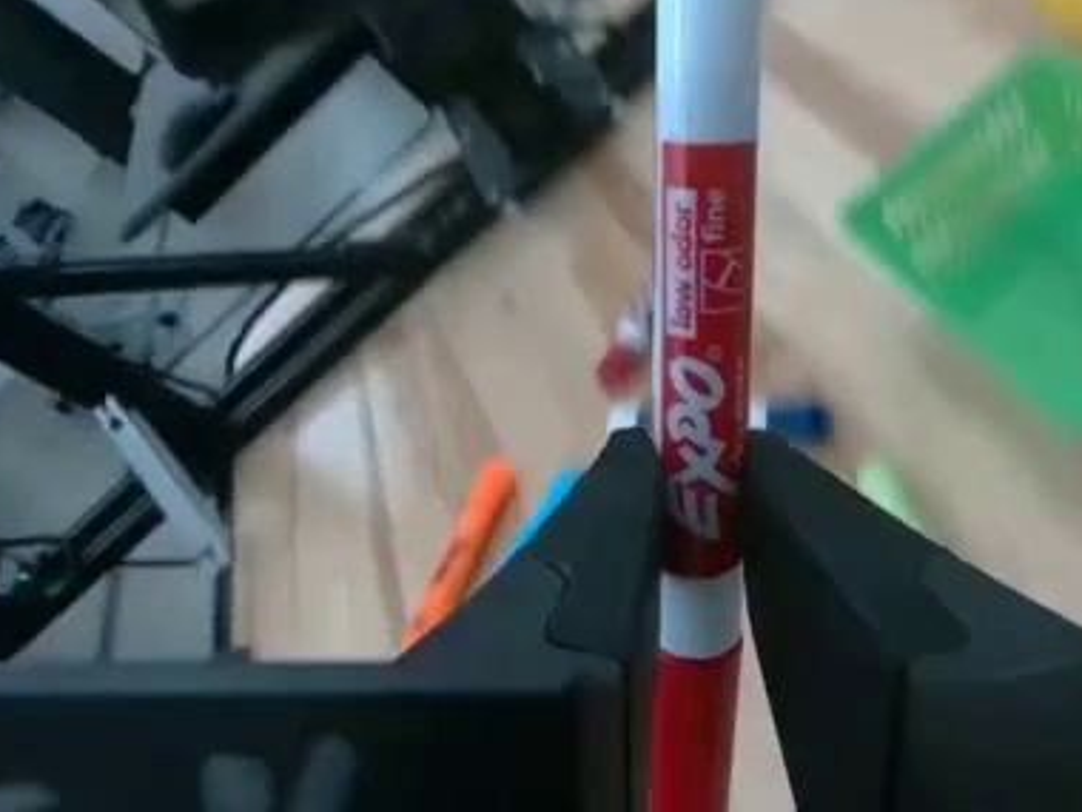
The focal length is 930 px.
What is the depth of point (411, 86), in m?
0.615
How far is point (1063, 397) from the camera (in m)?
0.357
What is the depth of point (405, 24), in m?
0.588
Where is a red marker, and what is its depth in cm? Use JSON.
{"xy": [699, 215], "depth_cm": 9.0}
